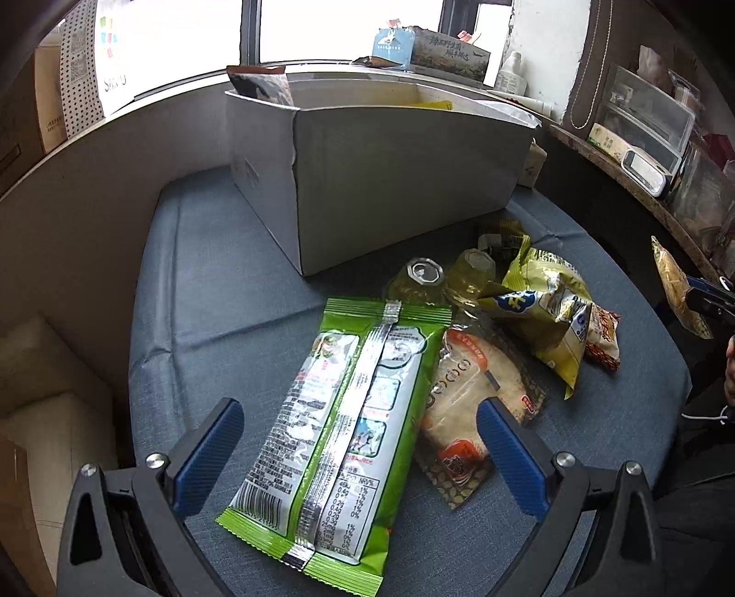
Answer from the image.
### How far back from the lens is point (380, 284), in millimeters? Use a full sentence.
The z-distance from the camera to point (380, 284) is 208mm.

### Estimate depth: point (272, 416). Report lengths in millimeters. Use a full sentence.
Point (272, 416) sits 142mm from the camera.

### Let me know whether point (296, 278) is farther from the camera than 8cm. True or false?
True

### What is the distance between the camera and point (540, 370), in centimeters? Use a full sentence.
The camera sees point (540, 370) at a depth of 17.4cm.

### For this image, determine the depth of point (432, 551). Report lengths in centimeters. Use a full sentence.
The estimated depth of point (432, 551) from the camera is 10.3cm.

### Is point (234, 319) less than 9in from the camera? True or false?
True

